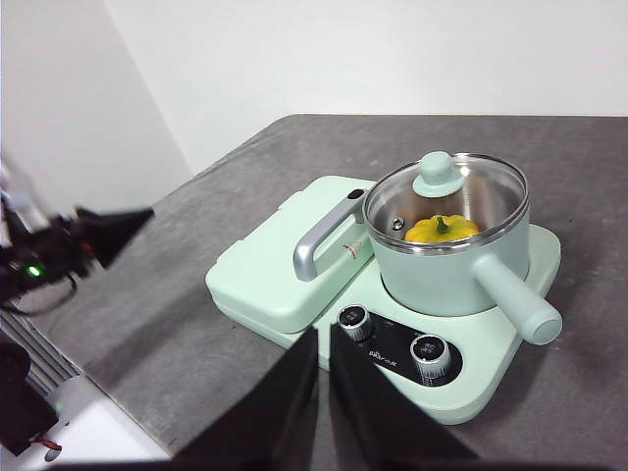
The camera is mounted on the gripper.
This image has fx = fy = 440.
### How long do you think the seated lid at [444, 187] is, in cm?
approx. 15.1 centimetres

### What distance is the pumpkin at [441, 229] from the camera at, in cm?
approx. 44.1 centimetres

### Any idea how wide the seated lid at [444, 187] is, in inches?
approx. 3.7 inches

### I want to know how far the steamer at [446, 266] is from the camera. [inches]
approx. 15.3 inches

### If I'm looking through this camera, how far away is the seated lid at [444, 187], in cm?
approx. 40.6 centimetres

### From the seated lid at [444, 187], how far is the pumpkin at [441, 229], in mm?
approx. 51 millimetres

